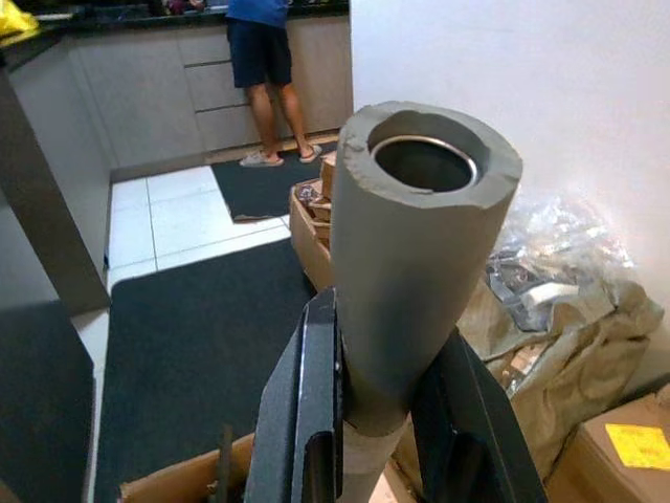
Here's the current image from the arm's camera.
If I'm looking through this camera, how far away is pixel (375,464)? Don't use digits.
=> Eleven centimetres.
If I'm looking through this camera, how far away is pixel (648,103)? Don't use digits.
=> Seventy-three centimetres.
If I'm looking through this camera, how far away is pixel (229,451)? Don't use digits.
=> Seventy-six centimetres.
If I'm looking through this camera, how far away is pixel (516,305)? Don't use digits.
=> Seventy-seven centimetres.
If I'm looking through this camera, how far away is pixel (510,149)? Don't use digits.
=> Seven centimetres.
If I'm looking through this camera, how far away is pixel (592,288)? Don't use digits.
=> Seventy-two centimetres.
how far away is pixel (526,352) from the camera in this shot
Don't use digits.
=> Sixty-nine centimetres.
